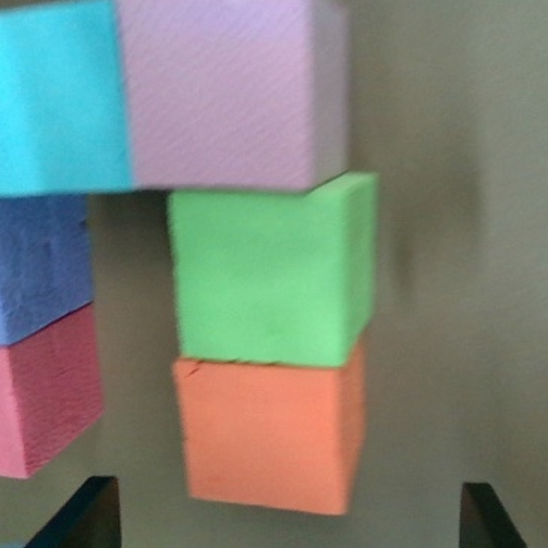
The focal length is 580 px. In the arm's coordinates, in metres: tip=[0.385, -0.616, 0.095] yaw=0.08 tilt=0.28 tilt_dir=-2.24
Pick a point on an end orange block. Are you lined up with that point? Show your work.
End orange block: at (271, 428)
Spot straight below the gripper: (322, 433)
Gap right in the picture ≈ -0.019 m
Gap up in the picture ≈ 0.001 m
Picture right, in the arm's axes = (cos(yaw), sin(yaw)) = (cos(0.08), sin(0.08)) = (0.997, 0.080)
Picture up, in the arm's axes = (-sin(yaw), cos(yaw)) = (-0.080, 0.997)
Move = gap right · picture right + gap up · picture up = -0.019 · (0.997, 0.080) + 0.001 · (-0.080, 0.997) = (-0.019, -0.001) m
New position = tip + move = (0.385, -0.616) + (-0.019, -0.001) = (0.366, -0.617) m
Distance to move = √((-0.019)² + (-0.001)²) = 0.019 m
Lined up (within 0.02 m)? 0.019 < 0.02, so yes
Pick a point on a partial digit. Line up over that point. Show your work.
Partial digit: at (45, 114)
Spot straight below the gripper: (322, 433)
Gap right in the picture ≈ -0.091 m
Gap up in the picture ≈ 0.110 m
Picture right, in the arm's axes = (cos(yaw), sin(yaw)) = (cos(0.08), sin(0.08)) = (0.997, 0.080)
Picture up, in the arm's axes = (-sin(yaw), cos(yaw)) = (-0.080, 0.997)
Move = gap right · picture right + gap up · picture up = -0.091 · (0.997, 0.080) + 0.110 · (-0.080, 0.997) = (-0.100, 0.102) m
New position = tip + move = (0.385, -0.616) + (-0.100, 0.102) = (0.285, -0.514) m
Distance to move = √((-0.100)² + 0.102²) = 0.143 m
Lined up before moving (within 0.02 m)? 0.143 ≥ 0.02, so no
